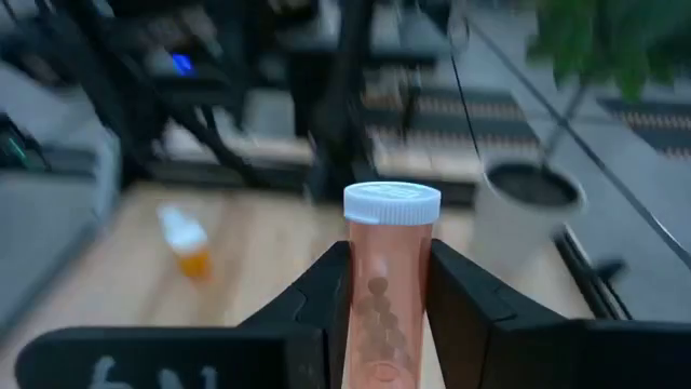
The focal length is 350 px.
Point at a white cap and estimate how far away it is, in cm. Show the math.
Pixel: (380, 203)
Endpoints: (344, 203), (439, 203)
Span in the image = 439 - 344 = 95 px
True span ~ 2.6 cm
Depth = focal length * true span / span in the image = 350 * 2.6 / 95 = 9.6 cm
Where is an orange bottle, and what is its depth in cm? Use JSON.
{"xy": [186, 237], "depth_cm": 44.6}
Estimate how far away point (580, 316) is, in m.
0.472
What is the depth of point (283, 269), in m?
0.500
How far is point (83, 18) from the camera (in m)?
0.193
